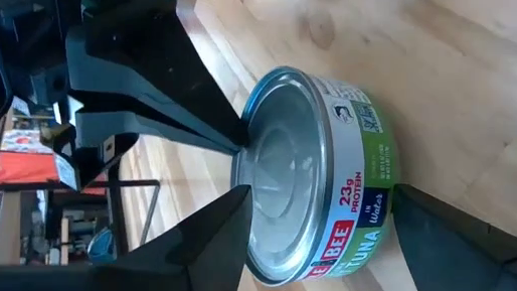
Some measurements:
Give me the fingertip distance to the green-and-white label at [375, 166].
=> Approx. 0.020m
